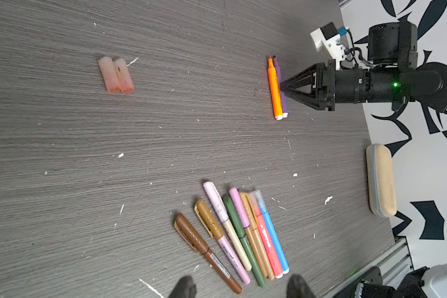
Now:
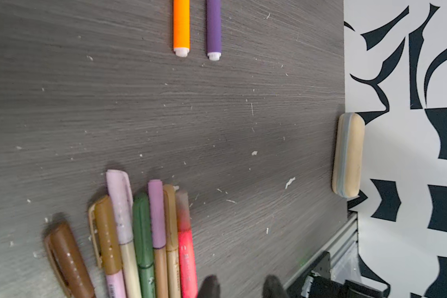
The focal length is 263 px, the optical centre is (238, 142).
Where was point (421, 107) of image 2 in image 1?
[439, 131]
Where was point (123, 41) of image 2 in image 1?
[211, 109]
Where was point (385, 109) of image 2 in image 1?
[407, 137]
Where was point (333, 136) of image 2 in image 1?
[363, 165]
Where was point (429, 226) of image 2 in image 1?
out of view
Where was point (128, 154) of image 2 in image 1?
[218, 170]
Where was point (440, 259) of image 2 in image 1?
out of view
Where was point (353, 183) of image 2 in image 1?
[389, 201]
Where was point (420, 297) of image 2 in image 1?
out of view
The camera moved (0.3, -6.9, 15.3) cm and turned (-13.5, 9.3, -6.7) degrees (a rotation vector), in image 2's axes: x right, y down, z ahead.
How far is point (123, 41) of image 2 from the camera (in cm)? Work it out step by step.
Same point in image 1: (211, 109)
Lens distortion: small, but non-square pixels can throw off triangulation
Estimated depth: about 22.4 cm
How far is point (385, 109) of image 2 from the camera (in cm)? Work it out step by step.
Same point in image 1: (407, 137)
Lens distortion: small
Corrected for the turn = (407, 137) rotated by (13.5, -9.3, 6.7) degrees = (358, 93)
Parallax in x = 358 - 385 = -27 px
Pixels from centre = 358 - 238 = 120 px
Depth = (focal length * move right - pixels from centre * move ahead) / parallax = (263 * 0.3 - 120 * 15.3) / (-27) = (78.9 - 1836) / (-27) = -1757.1 / (-27) = 65.1 cm
